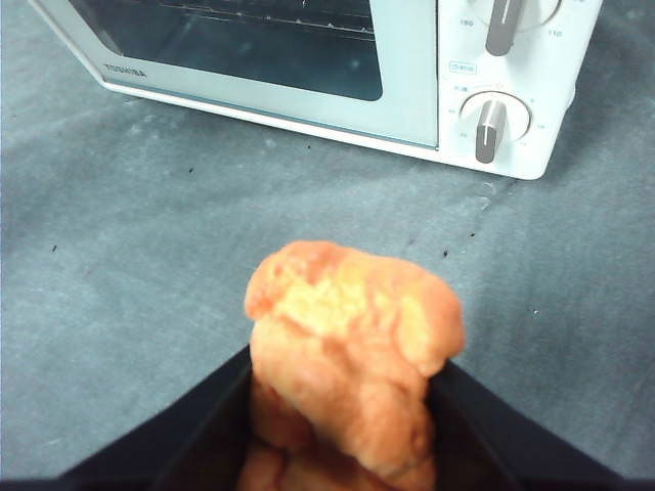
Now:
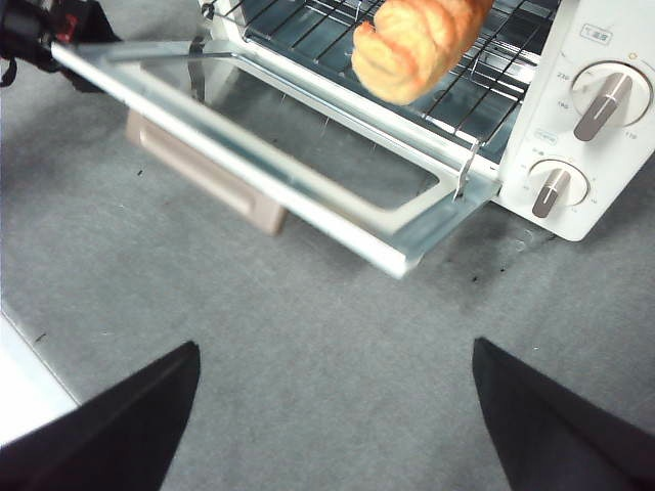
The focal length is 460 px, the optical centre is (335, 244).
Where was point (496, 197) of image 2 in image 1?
[438, 156]
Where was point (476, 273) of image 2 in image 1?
[445, 247]
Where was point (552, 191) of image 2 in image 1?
[488, 129]
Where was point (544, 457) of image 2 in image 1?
on the gripper
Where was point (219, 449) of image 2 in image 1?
out of view
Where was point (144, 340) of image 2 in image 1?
[96, 435]
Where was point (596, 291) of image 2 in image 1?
[582, 226]
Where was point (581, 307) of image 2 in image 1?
[571, 250]
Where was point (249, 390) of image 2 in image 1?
hidden
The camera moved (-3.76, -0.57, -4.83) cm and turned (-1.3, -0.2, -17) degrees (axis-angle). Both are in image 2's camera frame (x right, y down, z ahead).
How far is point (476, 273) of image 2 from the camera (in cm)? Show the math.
Same point in image 1: (445, 247)
Lens distortion: small
Without the rotation = (445, 247) rotated by (1.3, 0.2, 17) degrees = (442, 269)
Disparity in x = 442 - 476 = -34 px
Pixels from centre = 442 - 335 = 107 px
Depth = (focal length * move right - pixels from centre * move ahead) / disparity = (460 * (-3.76) - 107 * (-4.83)) / (-34) = (-1729.6 - (-516.81)) / (-34) = -1212.79 / (-34) = 35.7 cm
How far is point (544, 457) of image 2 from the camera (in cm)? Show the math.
Same point in image 1: it moves with the camera, so can't triangulate
Estimated depth: about 8.8 cm
